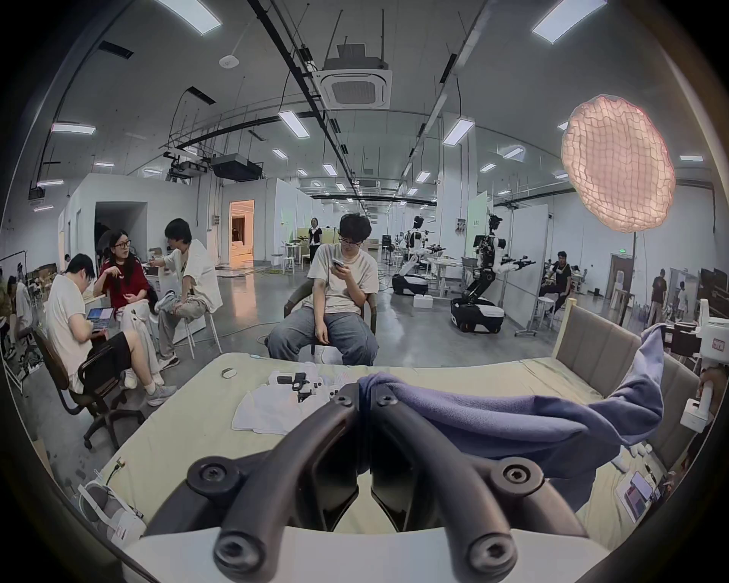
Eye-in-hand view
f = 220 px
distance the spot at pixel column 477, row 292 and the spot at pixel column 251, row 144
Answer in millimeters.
7332 mm
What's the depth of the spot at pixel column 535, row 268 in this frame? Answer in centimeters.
230 cm
